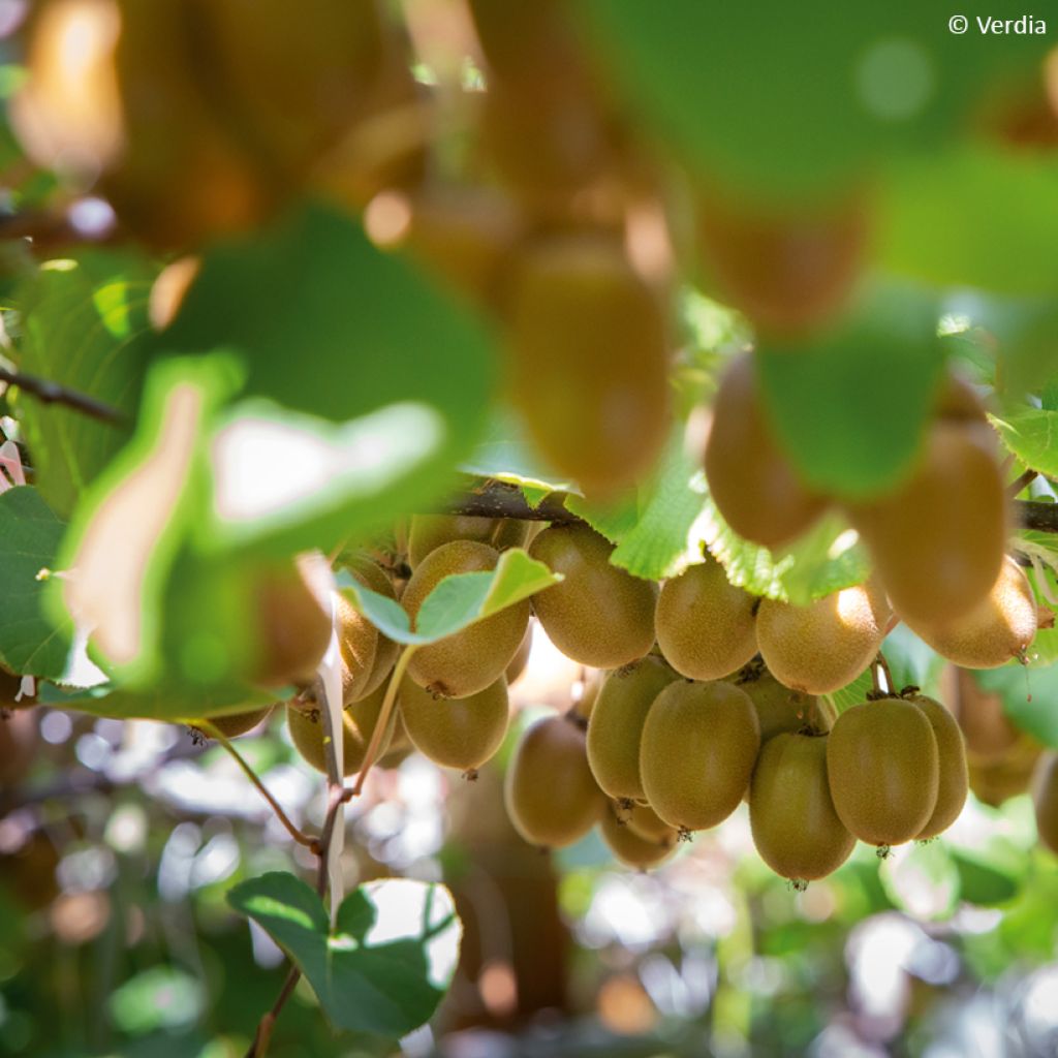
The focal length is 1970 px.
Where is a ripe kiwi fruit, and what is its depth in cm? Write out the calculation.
Location: (589, 361)
Edge pixels: (562, 236), (615, 490)
Span in the image = sqrt((615 - 562)**2 + (490 - 236)**2) = 259 px
Real span ~ 6.5 cm
Depth = focal length * real span / span in the image = 1970 * 6.5 / 259 = 49.4 cm
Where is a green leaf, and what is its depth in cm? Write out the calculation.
Location: (337, 372)
Edge pixels: (285, 220), (384, 522)
Span in the image = sqrt((384 - 285)**2 + (522 - 220)**2) = 318 px
Real span ~ 7.8 cm
Depth = focal length * real span / span in the image = 1970 * 7.8 / 318 = 48.3 cm
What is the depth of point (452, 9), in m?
0.517
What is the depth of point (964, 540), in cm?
55.6
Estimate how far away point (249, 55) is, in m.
0.497
